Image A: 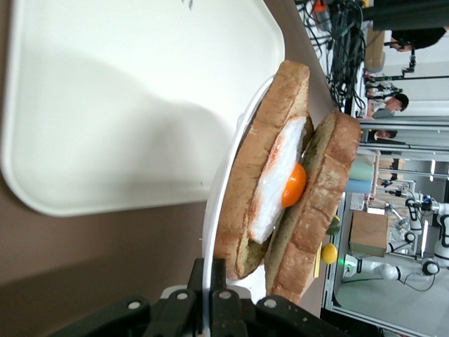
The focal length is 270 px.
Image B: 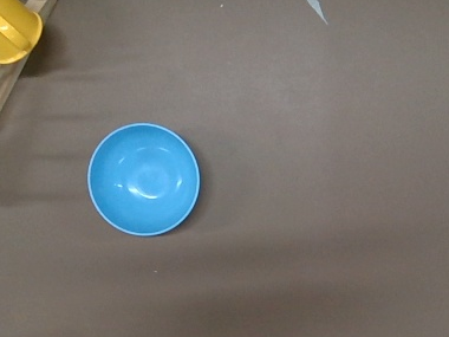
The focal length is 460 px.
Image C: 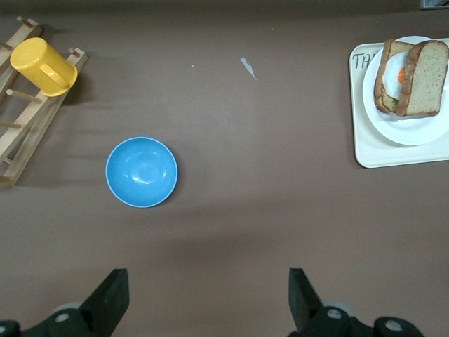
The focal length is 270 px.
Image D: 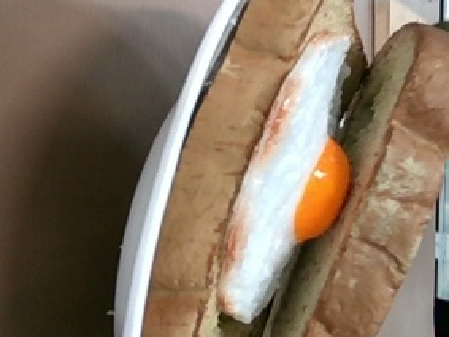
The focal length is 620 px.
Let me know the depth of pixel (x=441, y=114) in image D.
The estimated depth of pixel (x=441, y=114) in image D from the camera is 174 millimetres.
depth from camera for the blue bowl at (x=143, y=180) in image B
The blue bowl at (x=143, y=180) in image B sits 591 millimetres from the camera.
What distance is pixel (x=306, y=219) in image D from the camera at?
From the lens, pixel (x=306, y=219) in image D is about 174 millimetres away.
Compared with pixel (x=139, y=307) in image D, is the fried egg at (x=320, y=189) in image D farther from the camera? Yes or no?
yes
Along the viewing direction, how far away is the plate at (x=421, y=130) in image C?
The estimated depth of the plate at (x=421, y=130) in image C from the camera is 596 millimetres.
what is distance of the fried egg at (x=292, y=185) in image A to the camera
The fried egg at (x=292, y=185) in image A is at a depth of 172 millimetres.
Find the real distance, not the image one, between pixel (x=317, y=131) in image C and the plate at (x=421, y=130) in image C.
As the crow flies, pixel (x=317, y=131) in image C to the plate at (x=421, y=130) in image C is 237 millimetres.
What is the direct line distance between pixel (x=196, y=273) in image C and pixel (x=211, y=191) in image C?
The vector from pixel (x=196, y=273) in image C to pixel (x=211, y=191) in image C has a length of 179 millimetres.
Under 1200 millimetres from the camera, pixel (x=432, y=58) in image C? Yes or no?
yes
